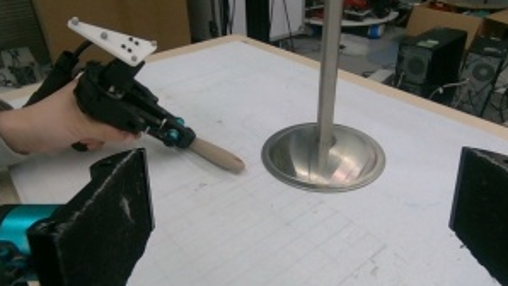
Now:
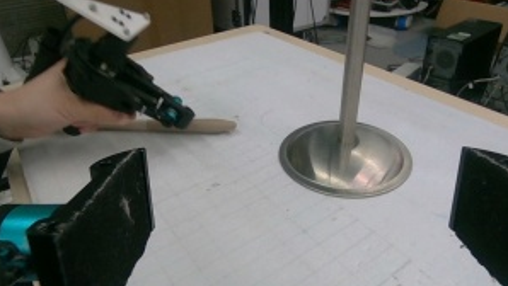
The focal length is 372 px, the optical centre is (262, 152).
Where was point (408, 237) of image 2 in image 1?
[383, 225]
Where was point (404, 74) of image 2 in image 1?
[378, 79]
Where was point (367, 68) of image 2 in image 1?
[342, 74]
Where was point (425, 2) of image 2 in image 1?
[396, 12]
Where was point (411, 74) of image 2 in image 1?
[385, 79]
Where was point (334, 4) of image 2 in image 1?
[309, 14]
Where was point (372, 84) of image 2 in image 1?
[347, 88]
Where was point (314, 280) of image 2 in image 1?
[299, 266]
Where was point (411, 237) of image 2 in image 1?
[386, 225]
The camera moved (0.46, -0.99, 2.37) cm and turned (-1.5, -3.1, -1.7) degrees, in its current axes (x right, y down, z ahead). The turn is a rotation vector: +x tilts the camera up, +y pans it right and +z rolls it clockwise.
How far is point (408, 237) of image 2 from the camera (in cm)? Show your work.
Match in image 1: (383, 225)
Lens distortion: small
Without the rotation = (383, 225) rotated by (1.5, 3.1, 1.7) degrees = (403, 220)
Disparity in y = 220 - 237 = -17 px
Pixels from centre = 220 - 152 = 68 px
Depth = (focal length · move down - pixels from centre · move ahead) / disparity = (372 · (-0.99) - 68 · 2.37) / (-17) = (-368.28 - 161.16) / (-17) = -529.44 / (-17) = 31.1 cm
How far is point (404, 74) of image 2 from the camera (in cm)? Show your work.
Match in image 1: (378, 79)
Lens distortion: small
Without the rotation = (378, 79) rotated by (1.5, 3.1, 1.7) degrees = (404, 71)
Disparity in y = 71 - 74 = -3 px, too small to triangulate
Estimated depth ≈ 186.7 cm
